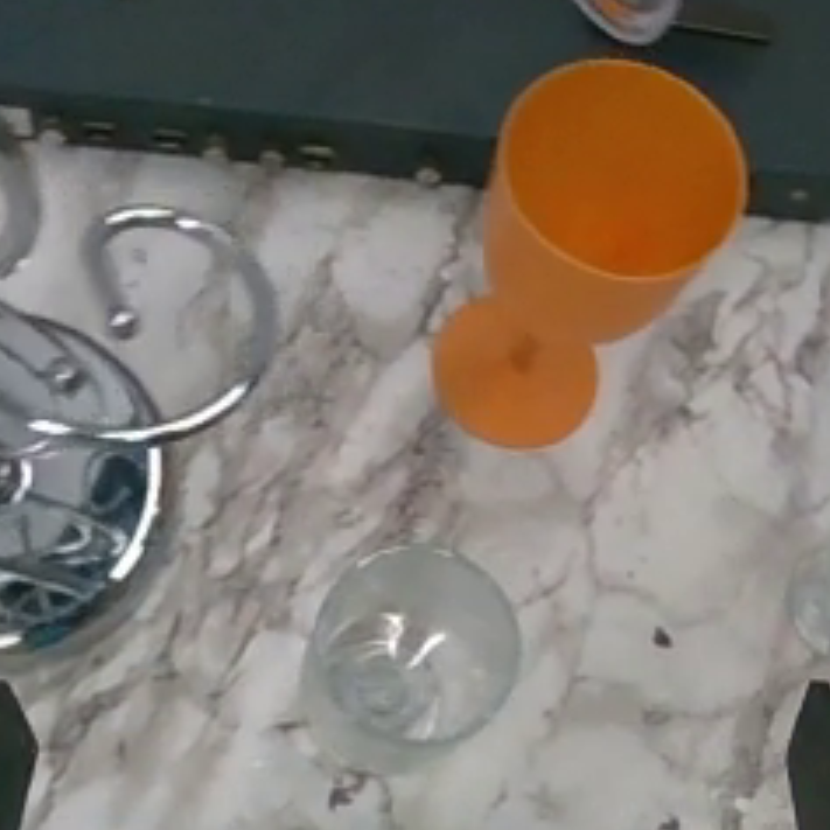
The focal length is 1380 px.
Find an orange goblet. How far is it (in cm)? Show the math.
Pixel: (621, 180)
Endpoints: (491, 190), (654, 316)
Size in the image = sqrt((654 - 491)^2 + (316 - 190)^2) = 206 px
True size ≈ 7.1 cm
Distance from the camera = focal length * true size / size in the image = 1380 * 7.1 / 206 = 47.6 cm
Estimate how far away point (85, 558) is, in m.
0.534
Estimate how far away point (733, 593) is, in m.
0.599
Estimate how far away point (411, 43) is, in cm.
59.4
